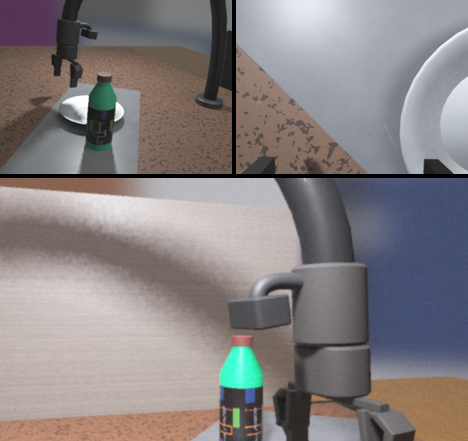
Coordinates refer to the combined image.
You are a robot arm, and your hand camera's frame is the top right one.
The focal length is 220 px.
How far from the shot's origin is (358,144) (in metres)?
0.196

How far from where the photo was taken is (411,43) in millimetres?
183

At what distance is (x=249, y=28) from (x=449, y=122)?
0.189 meters

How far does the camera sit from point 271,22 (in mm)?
182

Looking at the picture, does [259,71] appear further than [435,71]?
Yes

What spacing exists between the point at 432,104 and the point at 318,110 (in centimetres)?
9.7

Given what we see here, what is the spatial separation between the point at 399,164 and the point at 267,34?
16.3 centimetres

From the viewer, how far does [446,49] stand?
6.39 inches

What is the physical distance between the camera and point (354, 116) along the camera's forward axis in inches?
7.57

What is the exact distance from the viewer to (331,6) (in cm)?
18.0

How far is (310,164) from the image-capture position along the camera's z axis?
0.200 m

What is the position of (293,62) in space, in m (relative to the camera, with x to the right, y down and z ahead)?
(-0.050, -0.021, 0.187)

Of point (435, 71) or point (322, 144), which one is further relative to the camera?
point (322, 144)

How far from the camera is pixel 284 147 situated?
0.199 meters

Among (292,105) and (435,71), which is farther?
(292,105)

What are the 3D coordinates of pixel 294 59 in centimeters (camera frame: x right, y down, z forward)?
(-4.9, -2.4, 18.6)

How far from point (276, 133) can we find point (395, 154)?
0.110m

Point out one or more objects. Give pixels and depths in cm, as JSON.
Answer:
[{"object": "plate", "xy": [459, 104], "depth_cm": 18.5}]
